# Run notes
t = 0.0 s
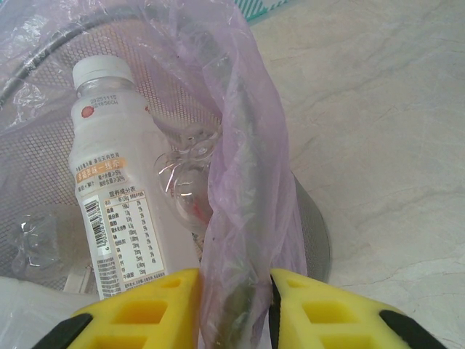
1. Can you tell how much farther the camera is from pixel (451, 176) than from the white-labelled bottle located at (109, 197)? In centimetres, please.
13 centimetres
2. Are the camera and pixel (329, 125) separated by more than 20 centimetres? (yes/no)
yes
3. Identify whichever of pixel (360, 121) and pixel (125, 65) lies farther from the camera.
pixel (360, 121)
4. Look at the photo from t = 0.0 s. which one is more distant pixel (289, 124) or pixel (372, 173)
pixel (289, 124)
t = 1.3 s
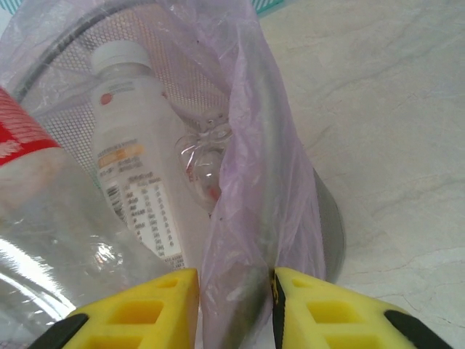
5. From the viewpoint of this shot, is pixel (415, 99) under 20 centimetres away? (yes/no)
no
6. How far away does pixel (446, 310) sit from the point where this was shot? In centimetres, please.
27 centimetres
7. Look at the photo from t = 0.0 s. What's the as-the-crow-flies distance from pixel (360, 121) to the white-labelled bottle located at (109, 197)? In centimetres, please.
32 centimetres
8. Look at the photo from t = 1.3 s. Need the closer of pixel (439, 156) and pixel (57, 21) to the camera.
pixel (57, 21)
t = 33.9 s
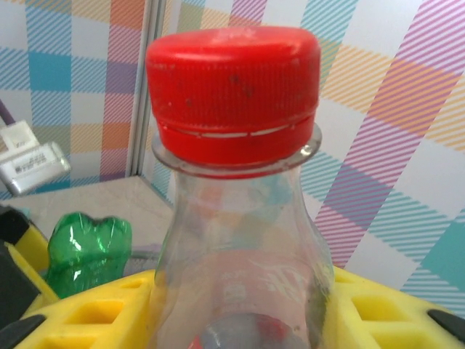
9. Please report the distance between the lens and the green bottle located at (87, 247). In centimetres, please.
21 centimetres
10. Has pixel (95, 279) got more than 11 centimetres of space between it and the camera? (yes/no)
yes
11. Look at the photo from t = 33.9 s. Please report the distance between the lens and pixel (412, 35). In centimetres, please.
40 centimetres
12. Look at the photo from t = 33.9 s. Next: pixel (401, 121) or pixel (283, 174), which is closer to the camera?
pixel (283, 174)
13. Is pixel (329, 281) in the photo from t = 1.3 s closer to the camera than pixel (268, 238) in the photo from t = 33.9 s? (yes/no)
no
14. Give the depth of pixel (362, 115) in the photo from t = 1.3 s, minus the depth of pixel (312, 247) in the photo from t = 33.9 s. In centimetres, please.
30 centimetres
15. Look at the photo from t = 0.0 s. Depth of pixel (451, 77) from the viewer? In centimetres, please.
33 centimetres
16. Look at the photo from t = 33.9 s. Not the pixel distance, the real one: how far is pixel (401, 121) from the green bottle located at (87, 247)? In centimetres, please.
44 centimetres
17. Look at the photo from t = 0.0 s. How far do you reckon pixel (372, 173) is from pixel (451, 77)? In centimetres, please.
14 centimetres
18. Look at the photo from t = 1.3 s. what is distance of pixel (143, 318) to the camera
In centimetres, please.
7 centimetres
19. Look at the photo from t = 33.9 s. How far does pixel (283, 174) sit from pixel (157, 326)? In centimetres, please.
5 centimetres
